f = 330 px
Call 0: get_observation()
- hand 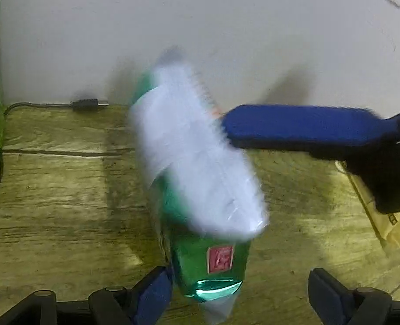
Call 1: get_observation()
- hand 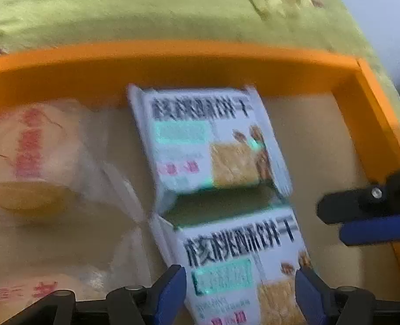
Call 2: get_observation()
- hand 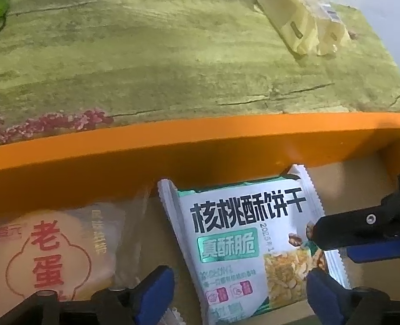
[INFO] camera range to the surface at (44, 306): 8.2 cm
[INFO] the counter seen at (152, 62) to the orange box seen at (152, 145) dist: 12.5 cm
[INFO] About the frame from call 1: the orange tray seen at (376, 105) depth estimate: 26.7 cm
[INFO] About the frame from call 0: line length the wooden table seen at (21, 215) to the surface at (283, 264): 16.8 cm
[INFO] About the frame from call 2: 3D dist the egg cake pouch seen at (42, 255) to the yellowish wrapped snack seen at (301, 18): 30.0 cm
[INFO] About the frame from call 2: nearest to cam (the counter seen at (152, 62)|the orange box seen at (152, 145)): the orange box
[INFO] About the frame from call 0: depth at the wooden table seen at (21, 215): 16.7 cm
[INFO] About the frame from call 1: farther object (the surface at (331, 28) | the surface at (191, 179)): the surface at (331, 28)
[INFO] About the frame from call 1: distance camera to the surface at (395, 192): 15.2 cm
